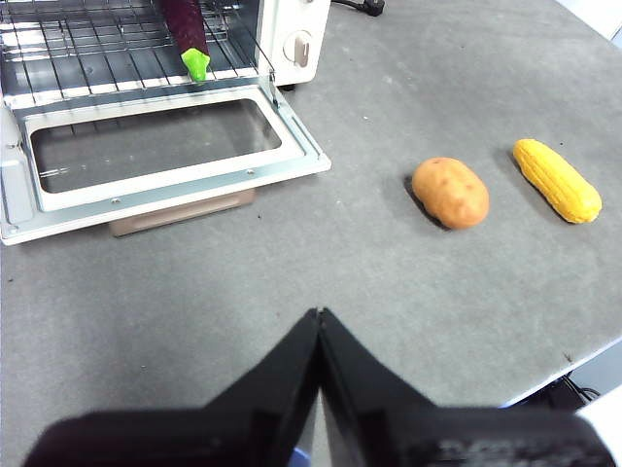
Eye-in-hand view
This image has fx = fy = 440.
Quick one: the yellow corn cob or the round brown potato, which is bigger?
The yellow corn cob, in real size.
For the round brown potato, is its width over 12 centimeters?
No
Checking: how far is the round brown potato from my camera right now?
That's 45.5 centimeters.
